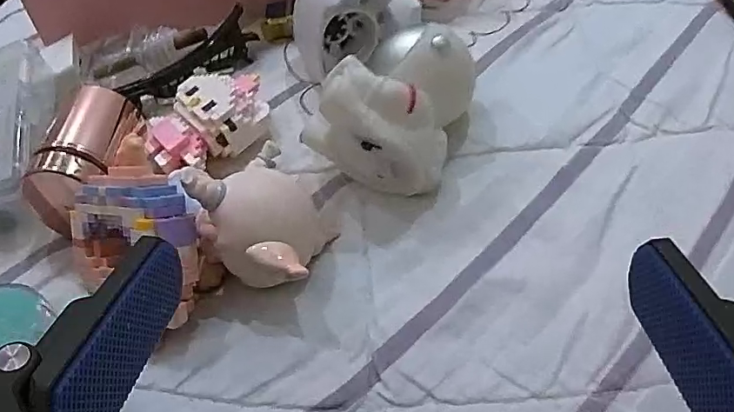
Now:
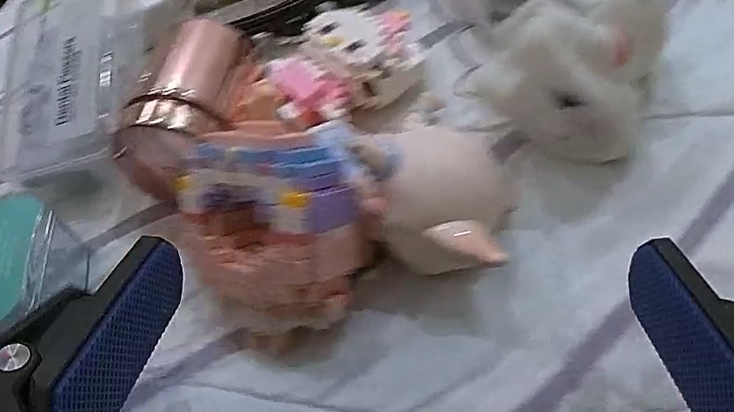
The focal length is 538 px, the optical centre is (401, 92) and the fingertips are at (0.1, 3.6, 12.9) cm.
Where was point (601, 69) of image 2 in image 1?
[394, 117]
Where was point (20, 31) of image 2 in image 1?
out of view
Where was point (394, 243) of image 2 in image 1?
[226, 262]
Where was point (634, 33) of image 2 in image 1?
[433, 84]
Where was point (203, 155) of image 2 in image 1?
[84, 193]
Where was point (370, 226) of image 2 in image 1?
[207, 248]
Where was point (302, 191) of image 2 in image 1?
[150, 218]
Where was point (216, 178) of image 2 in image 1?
[92, 210]
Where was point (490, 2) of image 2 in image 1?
[325, 63]
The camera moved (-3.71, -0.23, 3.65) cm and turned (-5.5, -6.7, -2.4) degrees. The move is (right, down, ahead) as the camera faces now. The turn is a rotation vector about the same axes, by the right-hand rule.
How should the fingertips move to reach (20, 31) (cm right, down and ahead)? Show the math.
Same point in image 1: out of view, so can't triangulate
Depth by eye ≈ 19.1 cm
Right of the camera ≈ -16.6 cm
Down from the camera ≈ -2.6 cm
Offset = (right, down, depth) - fingertips = (-16.6, -2.6, 19.1) - (0.1, 3.6, 12.9) = (-16.7, -6.2, 6.2) cm
Between the fingers? no
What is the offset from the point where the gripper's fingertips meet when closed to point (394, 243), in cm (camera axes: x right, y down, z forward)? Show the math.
Same point in image 1: (226, 262)
Lens distortion: too large to triangulate
Depth by eye ≈ 13.6 cm
Right of the camera = (x - centre x) * depth / focal length = (394 - 401) * 13.6 / 538 = -0.2 cm
Down from the camera = (y - centre y) * depth / focal length = (243 - 92) * 13.6 / 538 = 3.8 cm
Offset = (right, down, depth) - fingertips = (-0.2, 3.8, 13.6) - (0.1, 3.6, 12.9) = (-0.3, 0.2, 0.7) cm
Between the fingers? maybe
